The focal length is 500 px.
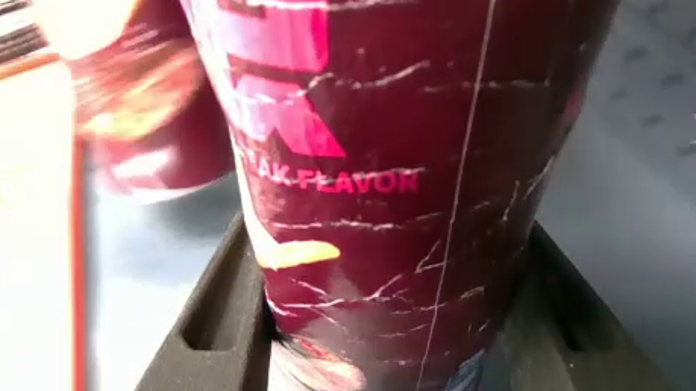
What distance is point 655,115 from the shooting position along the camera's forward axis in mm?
252

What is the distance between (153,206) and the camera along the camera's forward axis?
26.4 centimetres

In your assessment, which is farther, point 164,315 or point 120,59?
point 164,315

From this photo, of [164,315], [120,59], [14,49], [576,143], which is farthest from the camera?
[14,49]

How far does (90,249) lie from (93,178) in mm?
51

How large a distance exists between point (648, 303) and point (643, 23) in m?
0.140

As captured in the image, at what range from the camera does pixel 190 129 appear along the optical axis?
0.658 feet

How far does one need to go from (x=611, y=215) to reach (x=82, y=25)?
0.782 feet

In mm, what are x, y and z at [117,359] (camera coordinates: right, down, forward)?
(-98, 70, 207)

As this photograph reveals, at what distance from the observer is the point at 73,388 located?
0.661 ft

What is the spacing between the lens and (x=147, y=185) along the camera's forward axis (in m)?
0.210

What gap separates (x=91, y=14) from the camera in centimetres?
16.8

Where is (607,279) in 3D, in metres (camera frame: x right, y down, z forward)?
(0.114, 0.037, 0.216)

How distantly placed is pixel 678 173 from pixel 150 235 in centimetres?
26.5

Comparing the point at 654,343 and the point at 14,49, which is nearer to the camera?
the point at 654,343

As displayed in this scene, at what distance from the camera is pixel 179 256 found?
242 millimetres

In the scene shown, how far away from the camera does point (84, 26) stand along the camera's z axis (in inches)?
6.72

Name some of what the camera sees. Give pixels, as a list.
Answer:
- can (396, 141)
